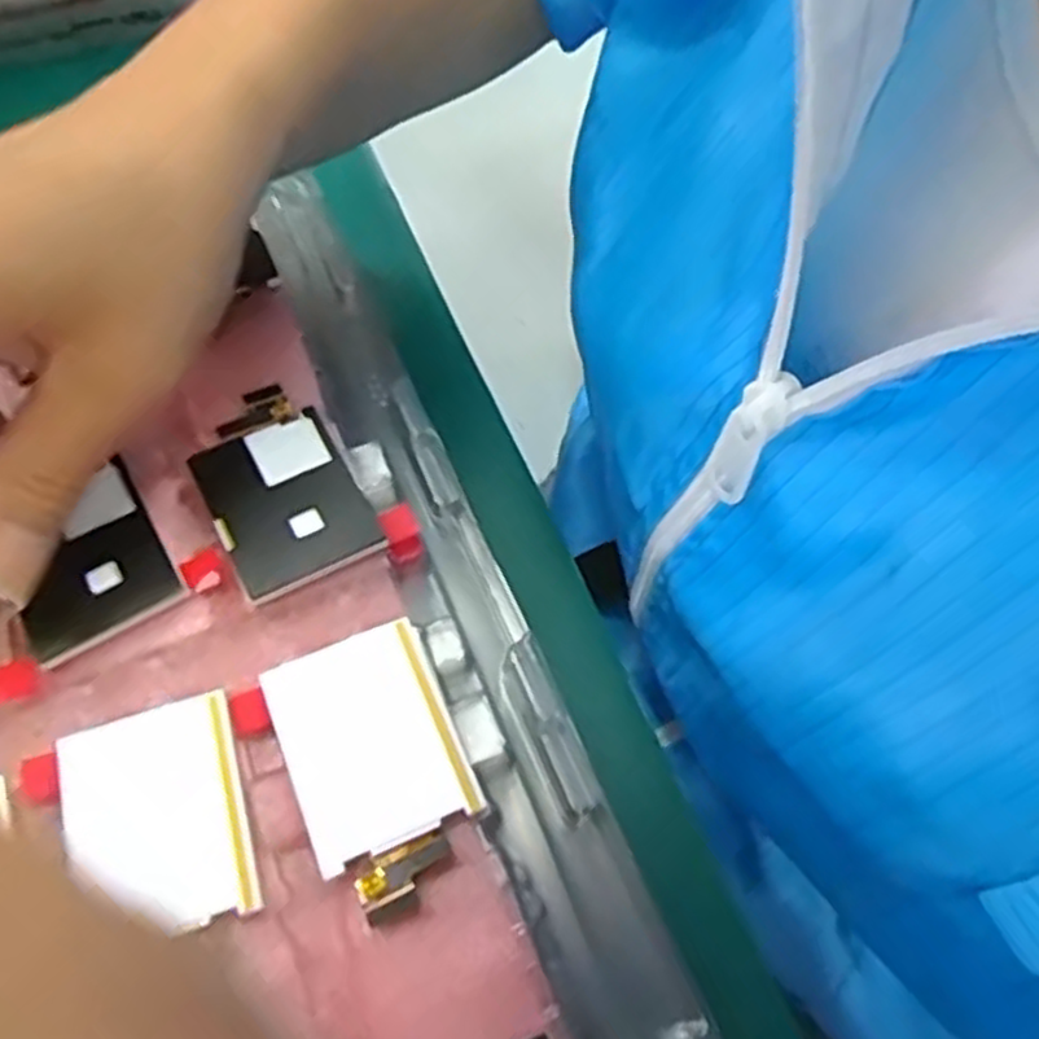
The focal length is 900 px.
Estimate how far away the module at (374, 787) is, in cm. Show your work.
Edge pixels: (315, 651), (412, 892)
Real size: about 5.4 cm
Apparent size = sqrt((412 - 315)^2 + (892 - 651)^2) = 260 px
Depth = focal length * real size / apparent size = 900 * 5.4 / 260 = 18.7 cm
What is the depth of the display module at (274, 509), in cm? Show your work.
Edge pixels: (245, 395), (326, 574)
Real size: about 4.9 cm
Apparent size = sqrt((326 - 245)^2 + (574 - 395)^2) = 196 px
Depth = focal length * real size / apparent size = 900 * 4.9 / 196 = 22.5 cm
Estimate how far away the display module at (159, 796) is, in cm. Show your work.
Edge pixels: (143, 711), (182, 931)
Real size: about 4.6 cm
Apparent size = sqrt((182 - 143)^2 + (931 - 711)^2) = 223 px
Depth = focal length * real size / apparent size = 900 * 4.6 / 223 = 18.6 cm
